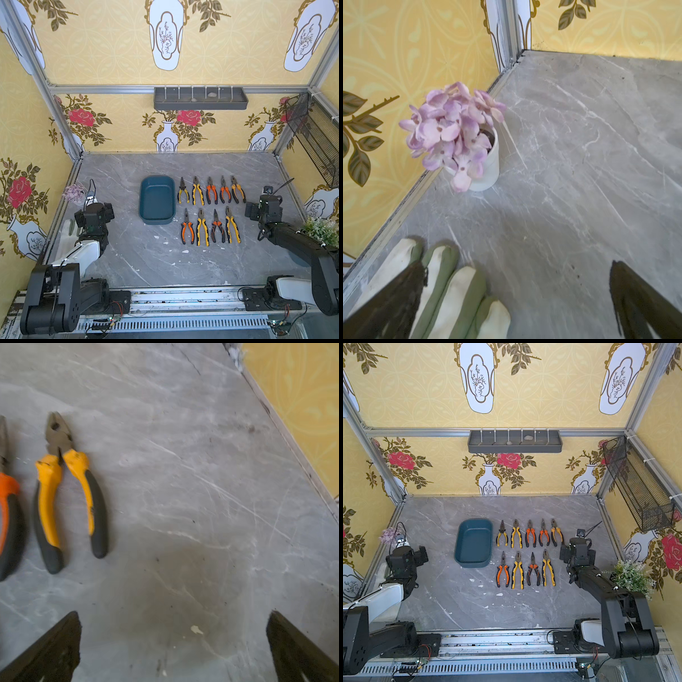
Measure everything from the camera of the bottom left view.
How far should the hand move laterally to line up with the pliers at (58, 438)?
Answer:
Approximately 119 millimeters left.
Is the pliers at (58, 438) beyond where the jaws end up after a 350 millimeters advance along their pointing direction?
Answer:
no
